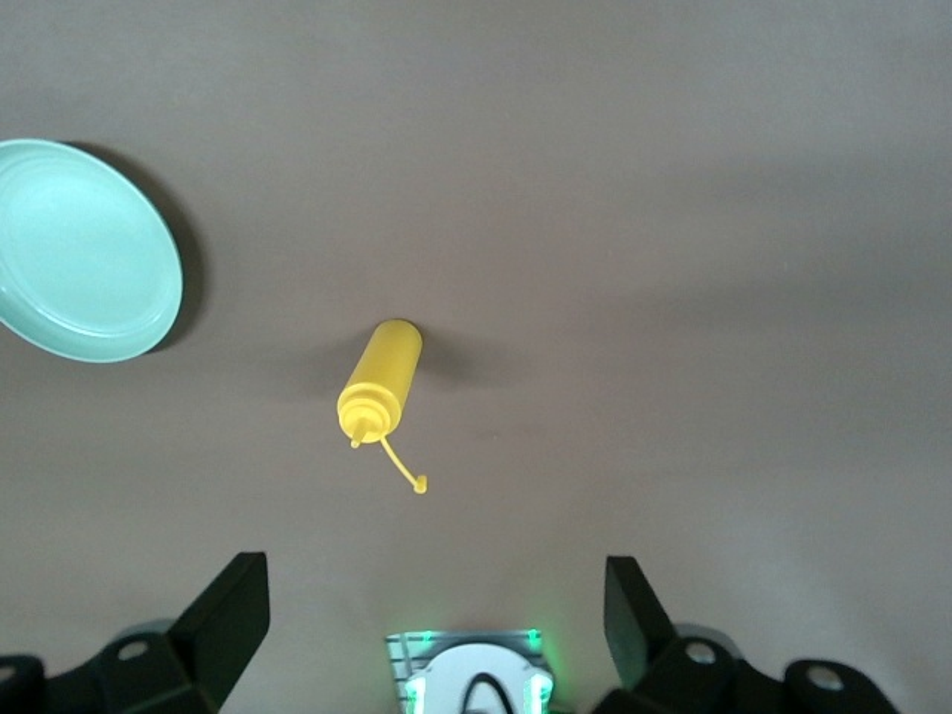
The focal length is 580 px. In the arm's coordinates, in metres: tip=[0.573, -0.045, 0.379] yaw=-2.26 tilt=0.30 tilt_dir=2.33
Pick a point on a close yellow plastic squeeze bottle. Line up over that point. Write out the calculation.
Close yellow plastic squeeze bottle: at (372, 400)
Spot straight below the gripper: (478, 254)
Offset right in the picture ~ -0.070 m
Offset up in the picture ~ -0.067 m
Picture right, in the arm's axes = (cos(yaw), sin(yaw)) = (cos(-2.26), sin(-2.26)) = (-0.636, -0.772)
Picture up, in the arm's axes = (-sin(yaw), cos(yaw)) = (0.772, -0.636)
Move = offset right * picture right + offset up * picture up = -0.070 * (-0.636, -0.772) + (-0.067) * (0.772, -0.636) = (-0.007, 0.097) m
New position = tip + move = (0.573, -0.045) + (-0.007, 0.097) = (0.566, 0.052) m
Distance to move = sqrt((-0.007)**2 + 0.097**2) = 0.097 m
Lined up before moving (within 0.02 m)? 0.097 >= 0.02, so no
